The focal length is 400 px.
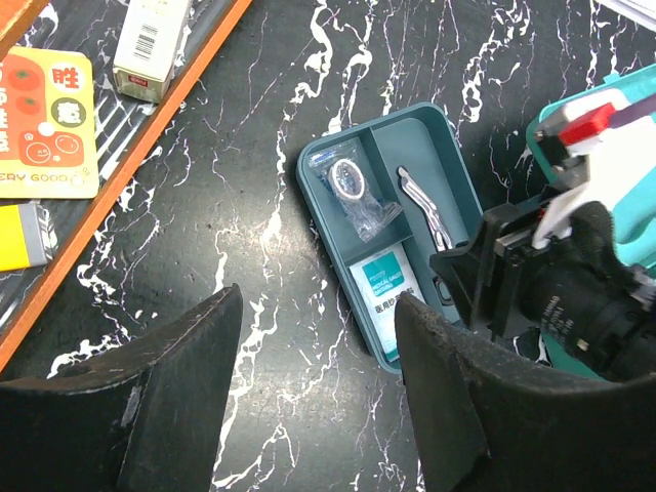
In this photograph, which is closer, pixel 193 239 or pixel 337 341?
pixel 193 239

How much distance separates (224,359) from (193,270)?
0.213m

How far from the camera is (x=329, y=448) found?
358 millimetres

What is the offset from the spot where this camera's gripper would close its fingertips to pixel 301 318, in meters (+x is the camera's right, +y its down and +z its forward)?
(-0.015, 0.042, 0.204)

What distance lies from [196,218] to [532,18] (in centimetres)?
42.9

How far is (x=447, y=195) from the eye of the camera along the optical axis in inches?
15.81

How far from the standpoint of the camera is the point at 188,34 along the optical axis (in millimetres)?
325

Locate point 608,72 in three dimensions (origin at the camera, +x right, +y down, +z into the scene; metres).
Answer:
(0.349, -0.214, 0.481)

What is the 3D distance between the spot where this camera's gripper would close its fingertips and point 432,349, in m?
0.058

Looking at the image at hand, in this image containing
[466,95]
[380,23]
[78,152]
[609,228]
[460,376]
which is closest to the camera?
[460,376]

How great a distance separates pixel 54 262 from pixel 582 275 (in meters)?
0.337

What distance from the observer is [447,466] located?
8.7cm

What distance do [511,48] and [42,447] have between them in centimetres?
51.8

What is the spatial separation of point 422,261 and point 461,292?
8.3cm

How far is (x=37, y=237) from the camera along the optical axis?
271 millimetres

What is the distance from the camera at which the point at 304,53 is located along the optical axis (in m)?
0.361

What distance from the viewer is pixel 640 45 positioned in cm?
49.9

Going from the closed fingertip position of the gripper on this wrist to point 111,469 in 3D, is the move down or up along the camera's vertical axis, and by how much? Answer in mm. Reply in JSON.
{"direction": "down", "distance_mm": 17}

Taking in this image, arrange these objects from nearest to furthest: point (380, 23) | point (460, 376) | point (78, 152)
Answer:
1. point (460, 376)
2. point (78, 152)
3. point (380, 23)

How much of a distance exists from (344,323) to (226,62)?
0.819 ft

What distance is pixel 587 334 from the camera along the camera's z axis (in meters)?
0.213

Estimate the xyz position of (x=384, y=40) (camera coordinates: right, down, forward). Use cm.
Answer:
(6.2, -20.2, 38.7)

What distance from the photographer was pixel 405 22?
39.5cm

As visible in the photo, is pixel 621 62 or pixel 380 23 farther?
pixel 621 62

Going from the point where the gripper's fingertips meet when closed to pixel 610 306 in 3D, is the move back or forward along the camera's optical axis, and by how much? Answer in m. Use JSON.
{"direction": "forward", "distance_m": 0.059}

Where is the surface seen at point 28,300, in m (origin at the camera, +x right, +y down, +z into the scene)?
(-0.201, 0.036, 0.273)

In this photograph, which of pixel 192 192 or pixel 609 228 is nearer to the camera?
pixel 609 228
